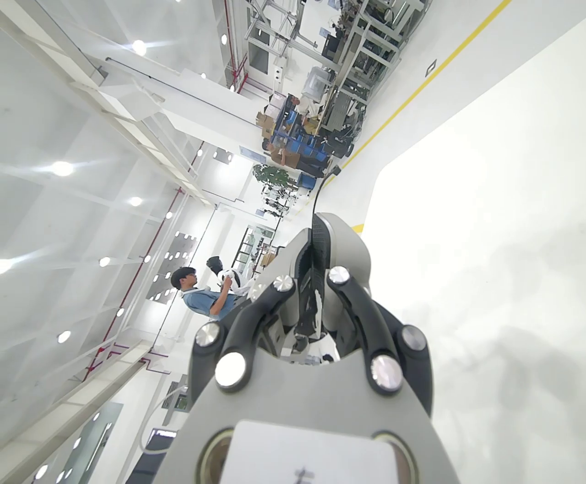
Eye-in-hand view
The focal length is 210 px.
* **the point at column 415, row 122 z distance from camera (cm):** 201
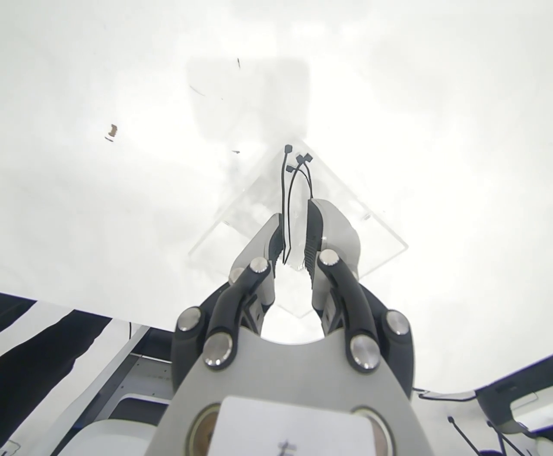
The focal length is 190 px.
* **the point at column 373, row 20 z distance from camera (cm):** 10
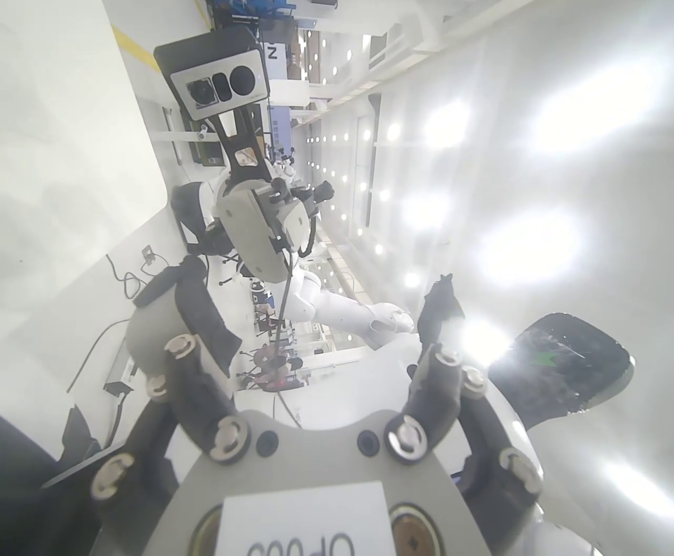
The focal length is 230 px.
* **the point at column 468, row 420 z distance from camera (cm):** 8
